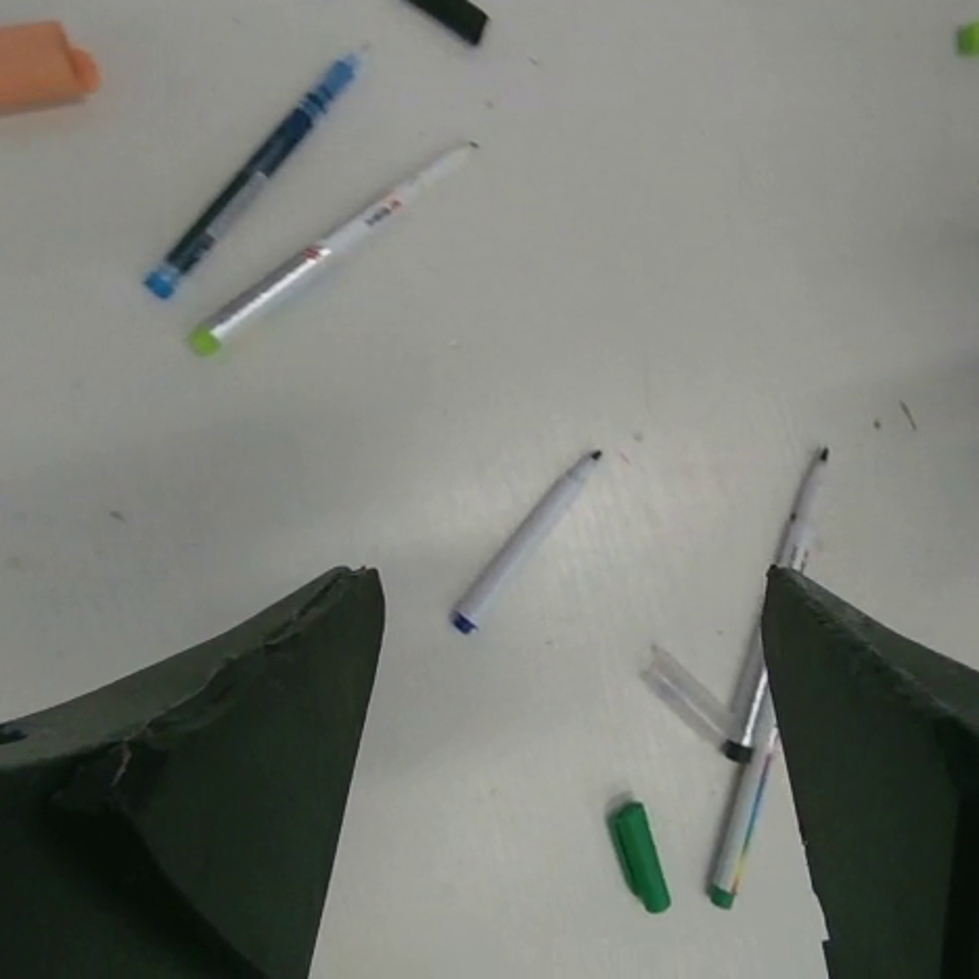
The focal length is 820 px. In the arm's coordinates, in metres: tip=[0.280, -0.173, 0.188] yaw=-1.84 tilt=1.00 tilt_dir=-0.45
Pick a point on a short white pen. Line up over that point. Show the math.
Short white pen: at (526, 542)
Where the gripper would land: (455, 573)
Gap right in the picture ≈ 0.027 m
Gap up in the picture ≈ 0.013 m
Picture right, in the arm's axes = (cos(yaw), sin(yaw)) = (cos(-1.84), sin(-1.84)) = (-0.266, -0.964)
Picture up, in the arm's axes = (-sin(yaw), cos(yaw)) = (0.964, -0.266)
Move = gap right * picture right + gap up * picture up = 0.027 * (-0.266, -0.964) + 0.013 * (0.964, -0.266) = (0.005, -0.029) m
Target = tip + move = (0.280, -0.173) + (0.005, -0.029) = (0.285, -0.202) m
Length of the move = sqrt(0.005^2 + (-0.029)^2) = 0.029 m
Lined up to begin with (within 0.02 m)? 0.029 >= 0.02, so no
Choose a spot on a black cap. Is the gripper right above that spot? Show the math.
Black cap: at (438, 5)
Where the gripper would land: (455, 573)
Gap right in the picture ≈ -0.014 m
Gap up in the picture ≈ 0.218 m
Picture right, in the arm's axes = (cos(yaw), sin(yaw)) = (cos(-1.84), sin(-1.84)) = (-0.266, -0.964)
Picture up, in the arm's axes = (-sin(yaw), cos(yaw)) = (0.964, -0.266)
Move = gap right * picture right + gap up * picture up = -0.014 * (-0.266, -0.964) + 0.218 * (0.964, -0.266) = (0.214, -0.044) m
Target = tip + move = (0.280, -0.173) + (0.214, -0.044) = (0.494, -0.217) m
Length of the move = sqrt(0.214^2 + (-0.044)^2) = 0.218 m
Lined up (within 0.02 m)? 0.218 >= 0.02, so no
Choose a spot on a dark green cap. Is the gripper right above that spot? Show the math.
Dark green cap: at (639, 854)
Where the gripper would land: (455, 573)
Gap right in the picture ≈ 0.072 m
Gap up in the picture ≈ -0.107 m
Picture right, in the arm's axes = (cos(yaw), sin(yaw)) = (cos(-1.84), sin(-1.84)) = (-0.266, -0.964)
Picture up, in the arm's axes = (-sin(yaw), cos(yaw)) = (0.964, -0.266)
Move = gap right * picture right + gap up * picture up = 0.072 * (-0.266, -0.964) + (-0.107) * (0.964, -0.266) = (-0.122, -0.041) m
Target = tip + move = (0.280, -0.173) + (-0.122, -0.041) = (0.158, -0.214) m
Length of the move = sqrt((-0.122)^2 + (-0.041)^2) = 0.129 m
Lined up (within 0.02 m)? 0.129 >= 0.02, so no
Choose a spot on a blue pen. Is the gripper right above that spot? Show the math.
Blue pen: at (254, 176)
Where the gripper would land: (455, 573)
Gap right in the picture ≈ -0.076 m
Gap up in the picture ≈ 0.142 m
Picture right, in the arm's axes = (cos(yaw), sin(yaw)) = (cos(-1.84), sin(-1.84)) = (-0.266, -0.964)
Picture up, in the arm's axes = (-sin(yaw), cos(yaw)) = (0.964, -0.266)
Move = gap right * picture right + gap up * picture up = -0.076 * (-0.266, -0.964) + 0.142 * (0.964, -0.266) = (0.157, 0.035) m
Target = tip + move = (0.280, -0.173) + (0.157, 0.035) = (0.437, -0.138) m
Length of the move = sqrt(0.157^2 + 0.035^2) = 0.161 m
Lined up (within 0.02 m)? 0.161 >= 0.02, so no
